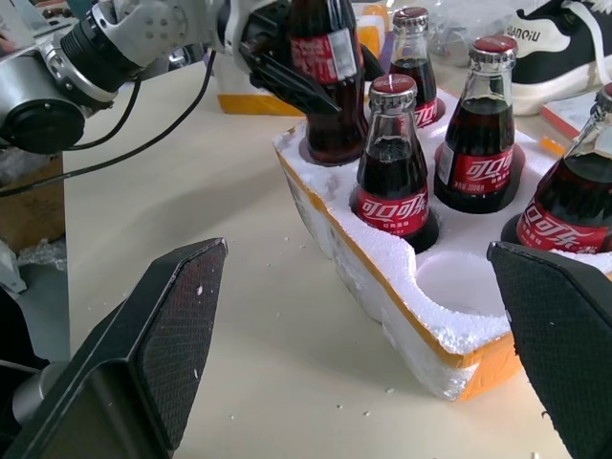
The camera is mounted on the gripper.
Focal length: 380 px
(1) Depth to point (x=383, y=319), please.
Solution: Approximately 10.8 inches.
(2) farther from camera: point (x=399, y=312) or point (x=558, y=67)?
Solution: Point (x=558, y=67).
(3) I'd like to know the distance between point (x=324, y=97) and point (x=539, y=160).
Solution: Approximately 6.3 inches.
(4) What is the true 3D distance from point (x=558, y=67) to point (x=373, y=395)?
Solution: Approximately 17.6 inches.
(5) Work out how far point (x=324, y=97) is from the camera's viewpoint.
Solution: Approximately 10.7 inches.
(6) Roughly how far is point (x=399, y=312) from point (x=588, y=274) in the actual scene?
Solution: Approximately 6.7 inches.
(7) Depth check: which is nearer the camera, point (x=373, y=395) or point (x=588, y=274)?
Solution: Point (x=588, y=274).
